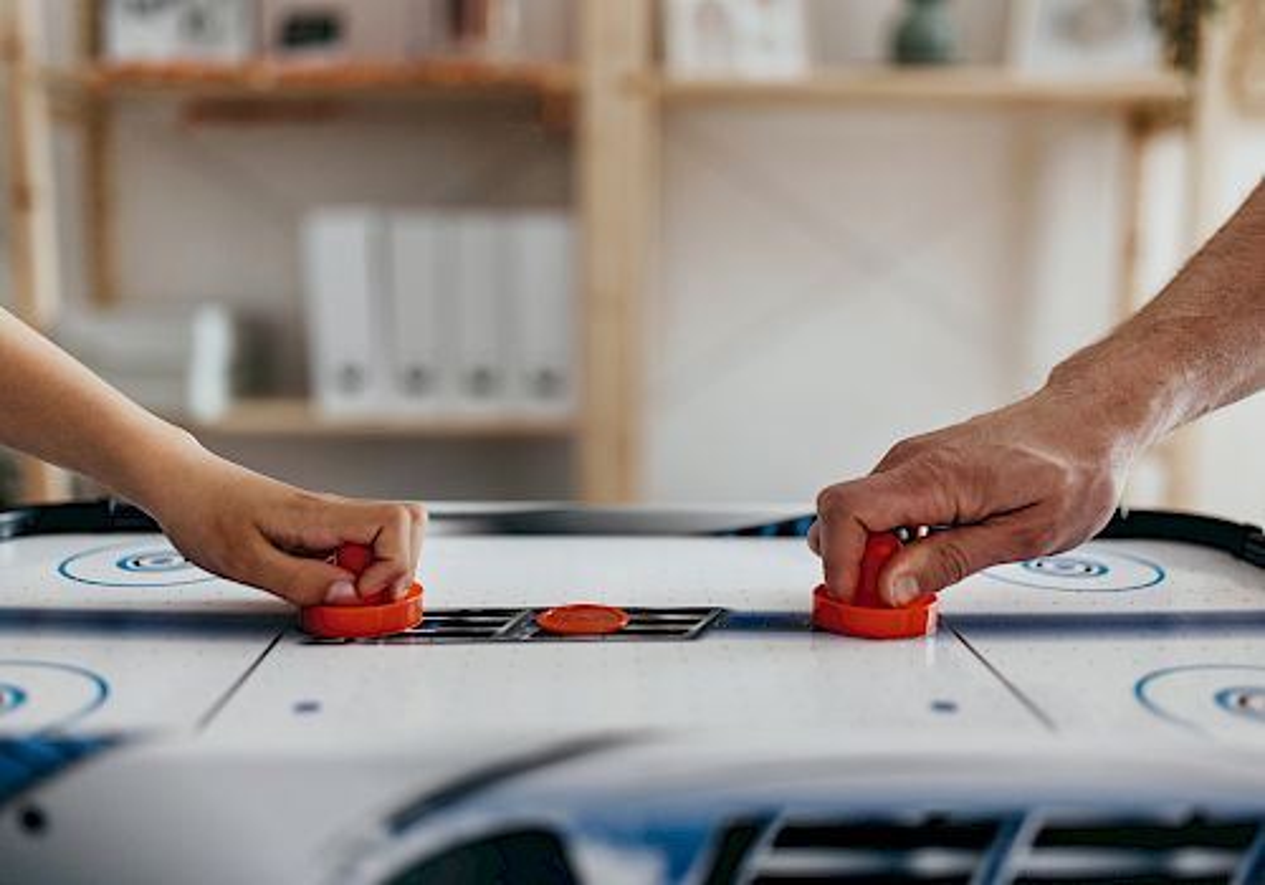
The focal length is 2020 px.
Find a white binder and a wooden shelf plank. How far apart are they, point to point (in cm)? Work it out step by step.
White binder: pixel (345, 309), depth ≈ 311.8 cm
Wooden shelf plank: pixel (937, 89), depth ≈ 305.2 cm
Difference across the image ≈ 96.4 cm
Depth difference = 311.8 - 305.2 = 6.6 cm
Total distance = sqrt(difference across the image^2 + depth difference^2) = sqrt(96.4^2 + 6.6^2) = 96.6 cm
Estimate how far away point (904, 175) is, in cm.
335.2
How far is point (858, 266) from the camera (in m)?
3.386
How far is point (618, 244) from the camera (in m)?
3.070
